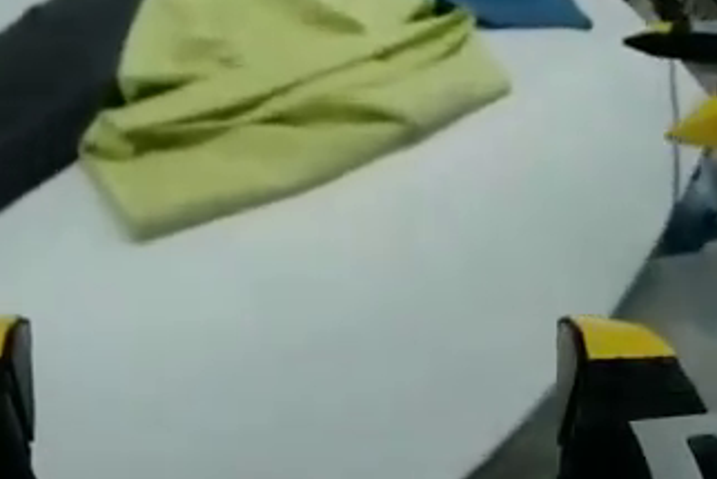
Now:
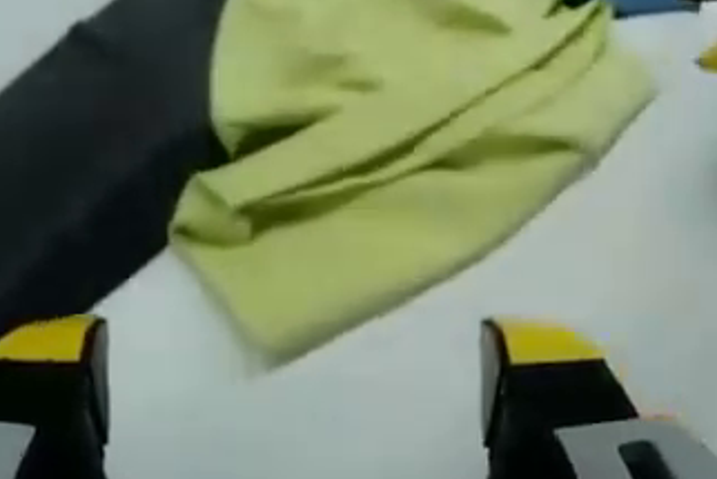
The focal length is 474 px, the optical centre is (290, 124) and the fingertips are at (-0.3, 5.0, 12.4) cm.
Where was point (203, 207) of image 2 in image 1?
[103, 132]
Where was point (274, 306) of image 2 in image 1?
[147, 202]
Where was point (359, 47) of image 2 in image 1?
[236, 34]
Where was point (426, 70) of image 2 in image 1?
[284, 54]
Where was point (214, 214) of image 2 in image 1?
[110, 138]
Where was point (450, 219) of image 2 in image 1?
[277, 159]
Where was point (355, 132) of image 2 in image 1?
[215, 92]
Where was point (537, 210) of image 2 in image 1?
[358, 164]
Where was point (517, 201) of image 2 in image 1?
[338, 154]
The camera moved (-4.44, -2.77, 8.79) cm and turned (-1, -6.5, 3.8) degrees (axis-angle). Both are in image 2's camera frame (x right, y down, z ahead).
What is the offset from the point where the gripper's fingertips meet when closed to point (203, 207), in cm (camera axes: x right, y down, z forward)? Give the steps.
Match in image 1: (103, 132)
Lens distortion: small
Corrected for the turn = (103, 132) rotated by (1, 6.5, -3.8) degrees = (163, 134)
Disparity in y = 134 - 207 = -73 px
Pixels from centre = 134 - 124 = 10 px
Depth = (focal length * move down - pixels from centre * move ahead) / disparity = (474 * (-2.77) - 10 * 8.79) / (-73) = (-1312.98 - 87.9) / (-73) = -1400.88 / (-73) = 19.2 cm
Right of the camera = (x - centre x) * depth / focal length = (203 - 290) * 19.2 / 474 = -3.5 cm
Down from the camera = (y - centre y) * depth / focal length = (207 - 124) * 19.2 / 474 = 3.4 cm
From the fingertips = (right, down, depth) - fingertips = (-3.5, 3.4, 19.2) - (-0.3, 5.0, 12.4) = (-3.2, -1.6, 6.8) cm
Between the fingers? no
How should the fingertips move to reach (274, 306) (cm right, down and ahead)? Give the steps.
Match in image 1: (147, 202)
Lens distortion: small
Corrected for the turn = (147, 202) rotated by (1, 6.5, -3.8) degrees = (209, 199)
Disparity in y = 199 - 306 = -107 px
Pixels from centre = 199 - 124 = 75 px
Depth = (focal length * move down - pixels from centre * move ahead) / disparity = (474 * (-2.77) - 75 * 8.79) / (-107) = (-1312.98 - 659.25) / (-107) = -1972.23 / (-107) = 18.4 cm
Right of the camera ≈ -0.6 cm
Down from the camera ≈ 7.5 cm
From the fingertips = (right, down, depth) - fingertips = (-0.6, 7.5, 18.4) - (-0.3, 5.0, 12.4) = (-0.3, 2.5, 6.0) cm
Between the fingers? no
